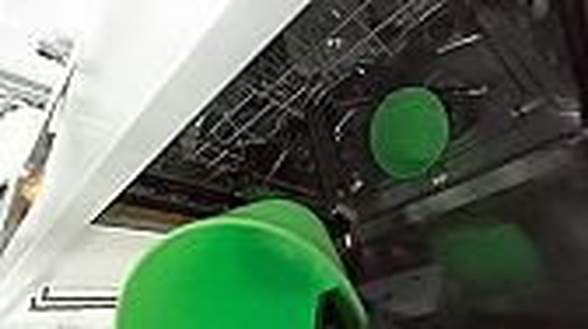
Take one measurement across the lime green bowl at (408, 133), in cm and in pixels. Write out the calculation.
Actual size ≈ 16.2 cm
Endpoints: (372, 133), (446, 133)
Apparent size = 446 − 372 = 74 px
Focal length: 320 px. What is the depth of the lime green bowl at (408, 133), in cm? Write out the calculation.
Distance = focal length × actual size ÷ apparent size = 320 × 16.2 ÷ 74 = 70.1 cm
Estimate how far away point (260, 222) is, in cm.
10.5
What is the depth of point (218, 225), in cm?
12.2
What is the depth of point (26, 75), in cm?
94.1
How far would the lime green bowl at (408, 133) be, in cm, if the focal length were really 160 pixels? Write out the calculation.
Distance = focal length × actual size ÷ apparent size = 160 × 16.2 ÷ 74 = 35.0 cm
